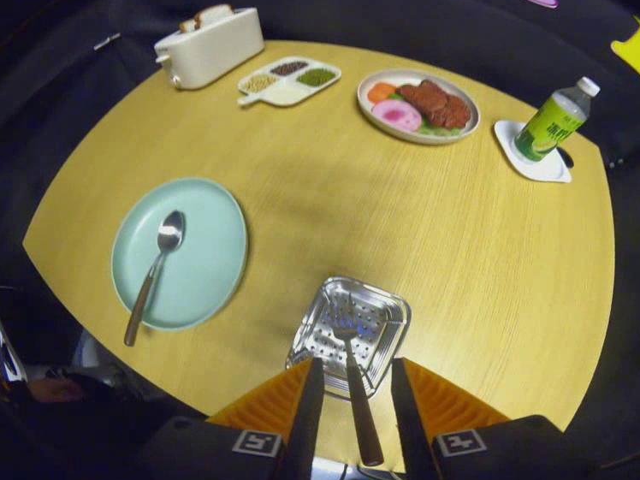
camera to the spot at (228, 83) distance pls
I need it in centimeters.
Close to 48.1 cm.

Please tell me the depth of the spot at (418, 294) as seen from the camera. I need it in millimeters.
Maybe 293 mm.

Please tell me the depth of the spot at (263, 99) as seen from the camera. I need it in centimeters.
Maybe 42.4 cm.

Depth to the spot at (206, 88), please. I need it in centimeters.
The spot at (206, 88) sits about 48.3 cm away.

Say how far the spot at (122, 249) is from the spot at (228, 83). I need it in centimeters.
I get 42.4 cm.

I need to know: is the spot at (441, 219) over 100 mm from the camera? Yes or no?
Yes

